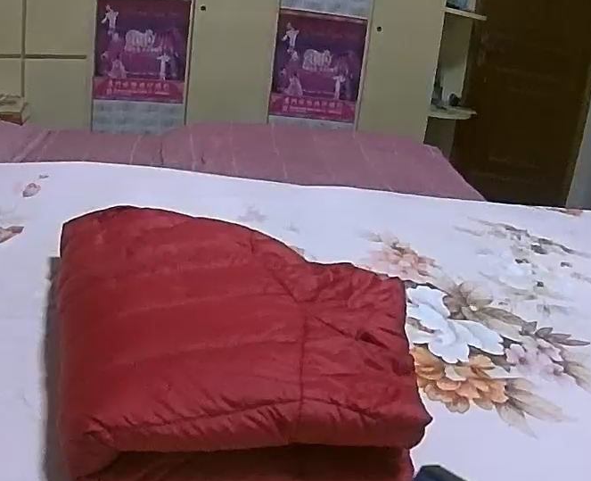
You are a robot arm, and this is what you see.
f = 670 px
Report the depth value at pixel (233, 386).
[1] 0.59 m [2] 0.37 m
[2] 0.37 m
am i right that pixel (19, 236) is further from camera than pixel (408, 112)
[1] No [2] Yes
[1] No
How far would I have to move to get from pixel (7, 90) to pixel (220, 258) in a straight line?
[1] 1.18 m [2] 2.44 m
[2] 2.44 m
How far is pixel (233, 386) located from pixel (19, 236)?
[1] 0.15 m [2] 0.39 m [3] 0.64 m [4] 0.24 m
[2] 0.39 m
How far back is pixel (210, 133) relative to pixel (220, 258), as seen by the camera?
[1] 1.70 m [2] 4.05 m [3] 6.23 m [4] 2.63 m
[1] 1.70 m
please estimate depth for pixel (7, 90)
[1] 2.57 m [2] 1.66 m [3] 3.98 m [4] 1.07 m
[1] 2.57 m
Distance of pixel (155, 146) from the lens?
[1] 2.07 m [2] 1.37 m
[1] 2.07 m
